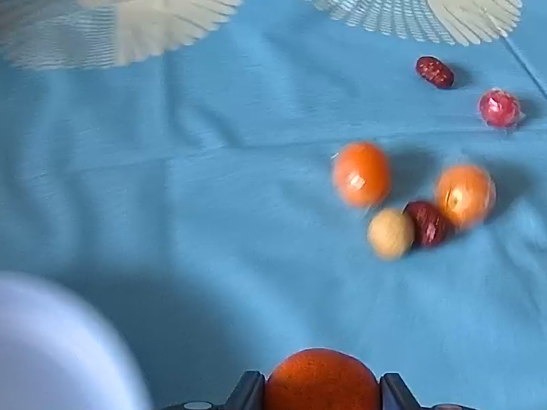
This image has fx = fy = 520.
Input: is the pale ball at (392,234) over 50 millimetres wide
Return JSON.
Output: {"estimate": false}
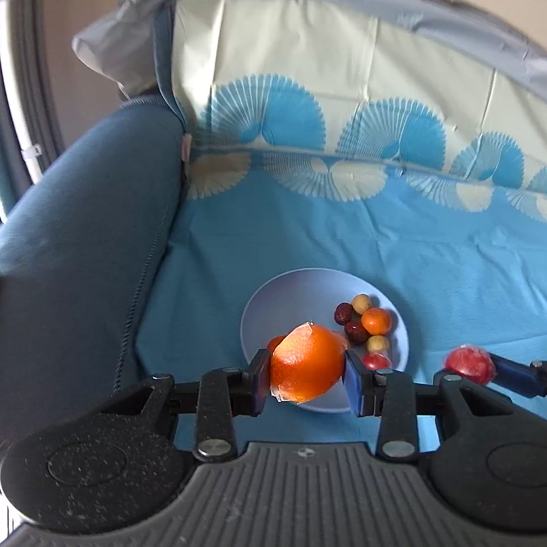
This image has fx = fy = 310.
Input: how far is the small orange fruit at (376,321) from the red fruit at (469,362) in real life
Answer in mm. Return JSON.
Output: {"estimate_mm": 204}
